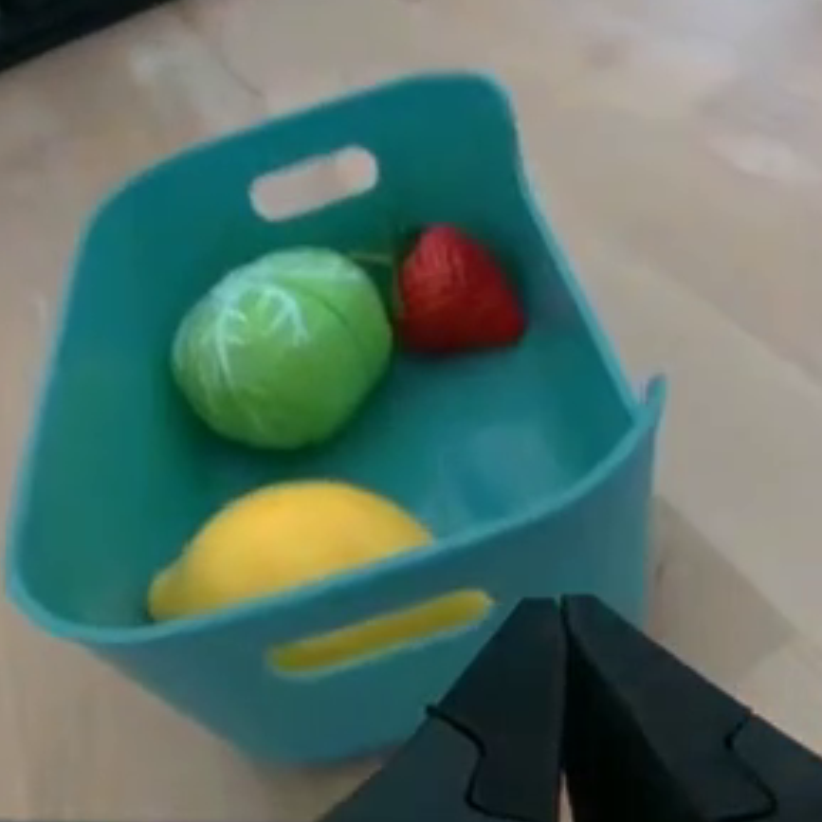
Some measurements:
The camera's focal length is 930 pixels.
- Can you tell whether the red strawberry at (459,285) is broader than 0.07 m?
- Nope
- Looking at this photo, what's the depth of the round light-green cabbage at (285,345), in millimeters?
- 202 mm
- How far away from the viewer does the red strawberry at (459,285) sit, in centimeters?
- 22.5 cm
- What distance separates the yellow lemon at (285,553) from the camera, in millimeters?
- 156 mm
